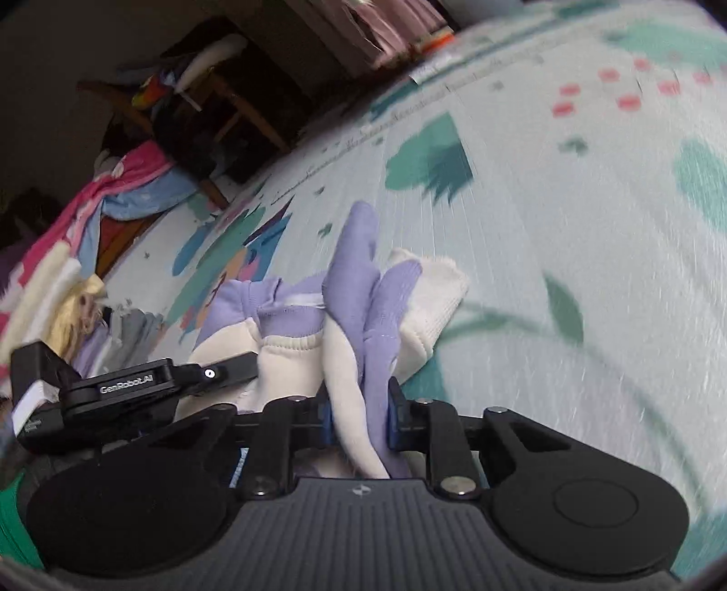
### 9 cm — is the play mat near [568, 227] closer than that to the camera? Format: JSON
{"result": false}

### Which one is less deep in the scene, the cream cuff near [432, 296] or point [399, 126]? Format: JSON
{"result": "cream cuff near [432, 296]"}

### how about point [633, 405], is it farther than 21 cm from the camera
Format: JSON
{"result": false}

